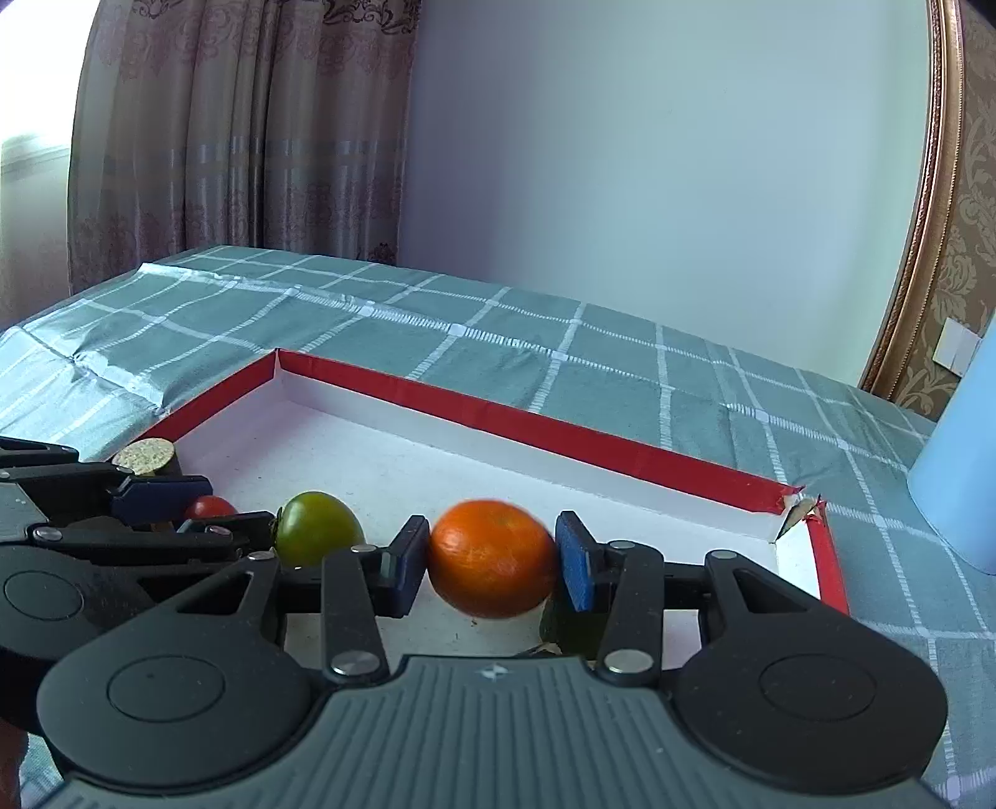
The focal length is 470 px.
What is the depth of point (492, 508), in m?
0.130
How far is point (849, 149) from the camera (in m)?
0.593
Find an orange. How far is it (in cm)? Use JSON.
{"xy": [492, 560], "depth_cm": 11.9}
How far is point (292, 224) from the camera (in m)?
0.925
